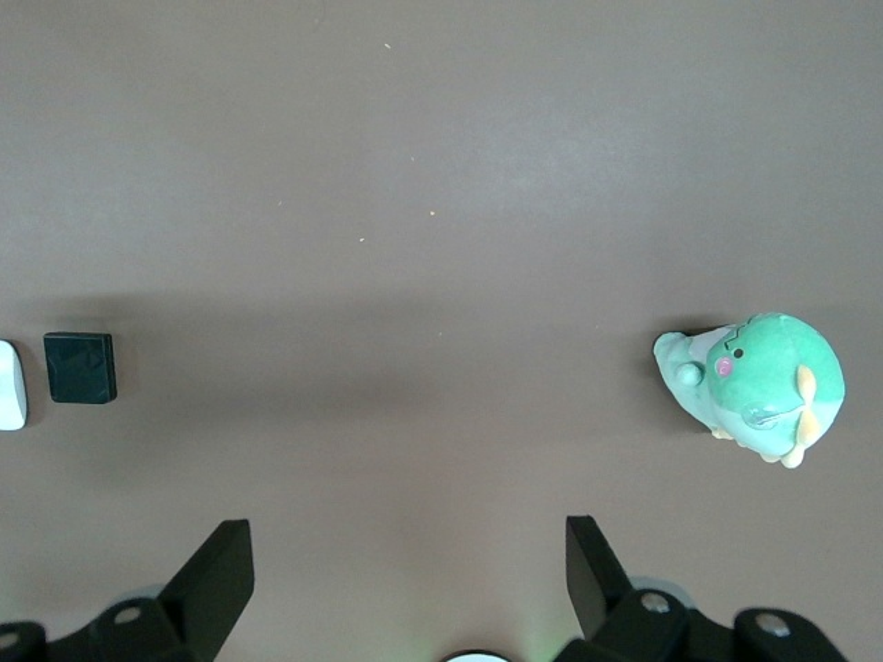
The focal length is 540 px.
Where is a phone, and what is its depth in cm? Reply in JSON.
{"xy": [80, 366], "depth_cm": 61.9}
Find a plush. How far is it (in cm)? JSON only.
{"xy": [752, 382], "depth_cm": 44.1}
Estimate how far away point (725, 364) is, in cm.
46.2
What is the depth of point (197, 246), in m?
0.602
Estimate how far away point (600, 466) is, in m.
0.637
